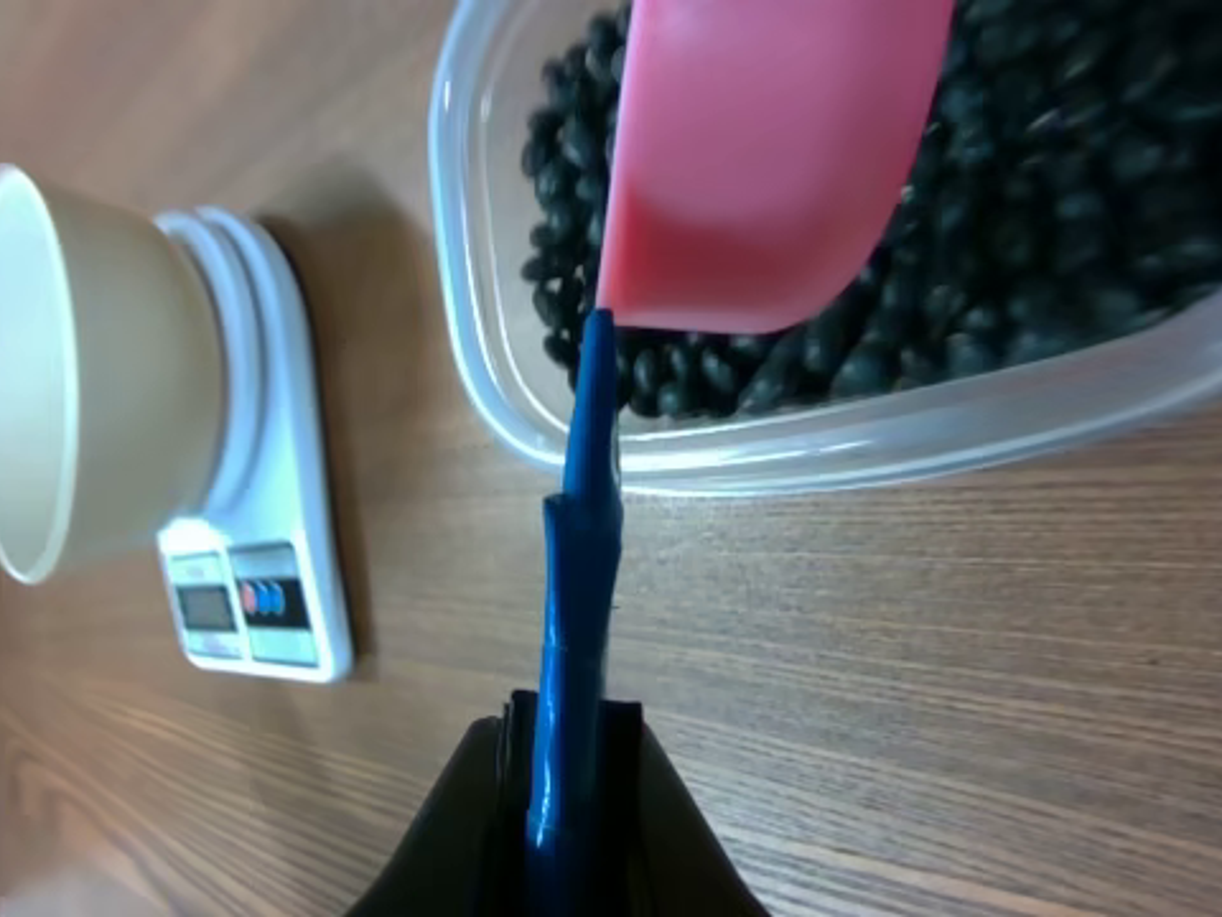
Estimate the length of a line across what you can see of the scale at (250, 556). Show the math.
Real span ≈ 21.3 cm
Edge pixels: (203, 210), (264, 675)
Span in the image = √((264 - 203)² + (675 - 210)²) = 469 px
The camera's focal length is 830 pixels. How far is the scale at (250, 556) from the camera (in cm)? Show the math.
Distance from the camera = focal length · real span / span in the image = 830 · 21.3 / 469 = 37.7 cm
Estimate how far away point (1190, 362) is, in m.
0.097
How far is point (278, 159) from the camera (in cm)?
38.0
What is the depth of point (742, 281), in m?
0.114
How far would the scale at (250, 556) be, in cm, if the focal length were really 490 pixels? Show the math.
Distance from the camera = focal length · real span / span in the image = 490 · 21.3 / 469 = 22.3 cm
